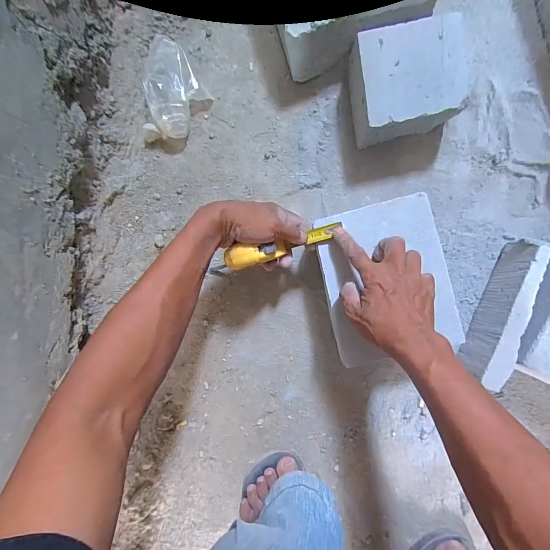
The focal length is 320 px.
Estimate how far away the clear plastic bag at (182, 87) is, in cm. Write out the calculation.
Edges: (157, 34), (203, 111)
Real size ≈ 13.6 cm
Size in the image = √((203 − 157)² + (111 − 34)²) = 90 px
Depth = focal length × real size / size in the image = 320 × 13.6 / 90 = 48.4 cm
